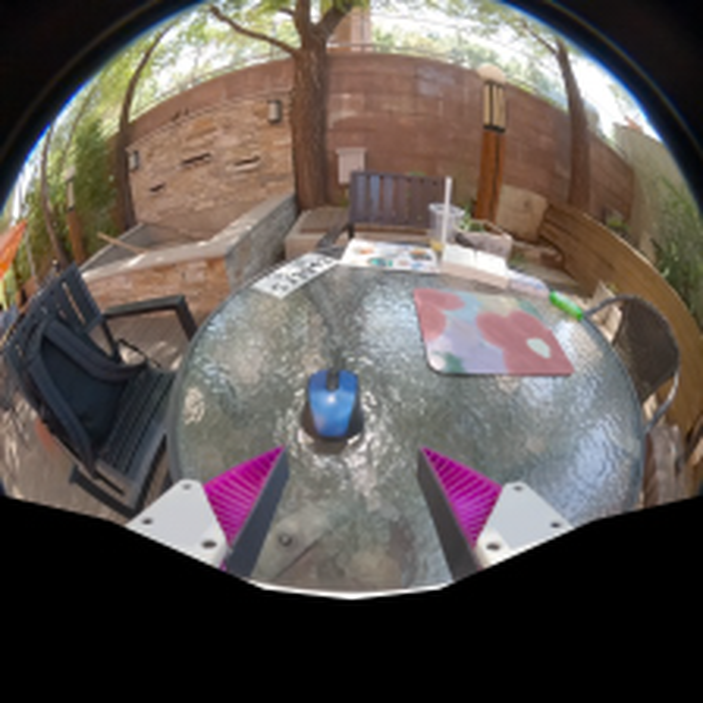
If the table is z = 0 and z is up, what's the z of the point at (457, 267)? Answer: roughly 1.6 centimetres
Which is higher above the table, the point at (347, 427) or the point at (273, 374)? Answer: the point at (347, 427)
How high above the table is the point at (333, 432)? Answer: roughly 1.8 centimetres
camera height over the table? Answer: roughly 24.3 centimetres
